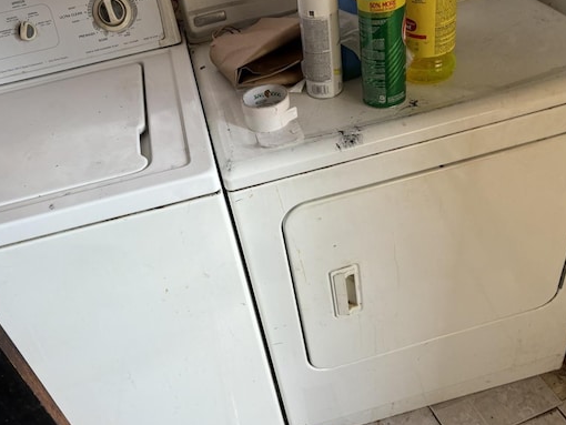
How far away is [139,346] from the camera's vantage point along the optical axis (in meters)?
1.06

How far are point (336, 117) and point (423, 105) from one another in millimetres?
146

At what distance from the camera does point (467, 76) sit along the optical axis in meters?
1.02

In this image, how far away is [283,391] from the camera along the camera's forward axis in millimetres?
1294

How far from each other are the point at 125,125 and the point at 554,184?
2.64 feet

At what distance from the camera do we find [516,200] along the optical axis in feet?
3.59

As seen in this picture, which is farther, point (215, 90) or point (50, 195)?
point (215, 90)

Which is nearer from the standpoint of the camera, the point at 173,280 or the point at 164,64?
the point at 173,280

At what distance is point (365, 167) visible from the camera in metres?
0.95

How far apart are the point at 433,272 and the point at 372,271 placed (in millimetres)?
139

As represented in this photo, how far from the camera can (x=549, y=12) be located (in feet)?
3.88

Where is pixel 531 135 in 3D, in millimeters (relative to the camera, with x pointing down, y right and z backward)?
(-133, 428, -1000)

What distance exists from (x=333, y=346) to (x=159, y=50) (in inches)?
30.1

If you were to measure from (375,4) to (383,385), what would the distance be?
89 cm

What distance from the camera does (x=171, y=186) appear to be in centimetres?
86

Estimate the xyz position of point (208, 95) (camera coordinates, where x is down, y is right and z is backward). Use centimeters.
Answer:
(-22, -14, -108)

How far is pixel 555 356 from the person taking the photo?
1506 mm

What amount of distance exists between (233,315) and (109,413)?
36cm

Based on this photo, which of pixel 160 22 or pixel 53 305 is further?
pixel 160 22

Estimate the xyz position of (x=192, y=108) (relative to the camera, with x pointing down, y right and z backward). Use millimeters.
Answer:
(-190, -165, -1027)

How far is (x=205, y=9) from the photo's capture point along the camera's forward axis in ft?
4.18
